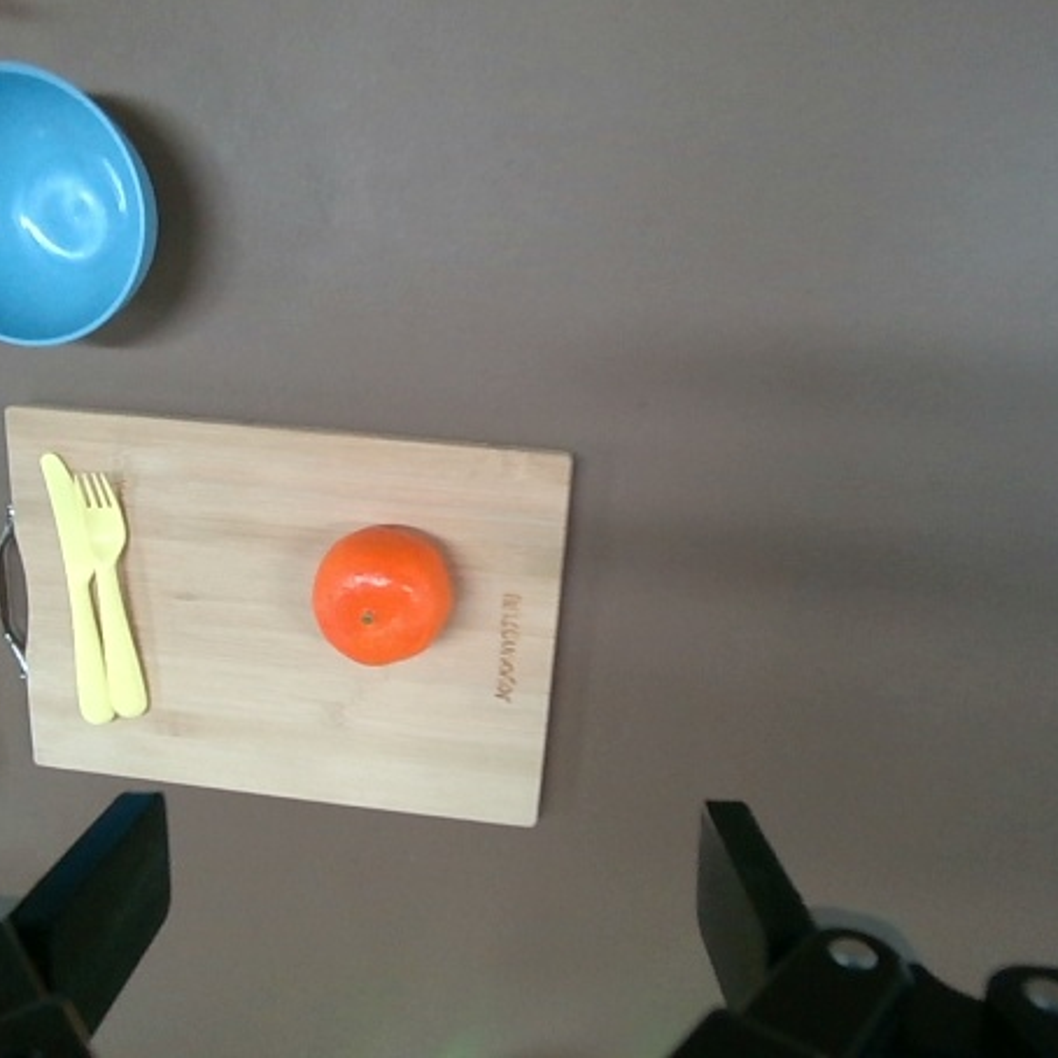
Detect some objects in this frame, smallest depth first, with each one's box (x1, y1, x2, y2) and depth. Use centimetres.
red tomato: [312, 524, 454, 666]; 47.6 cm
wooden cutting board: [5, 408, 571, 825]; 53.1 cm
yellow fork: [77, 473, 149, 718]; 53.4 cm
yellow knife: [40, 452, 114, 725]; 56.5 cm

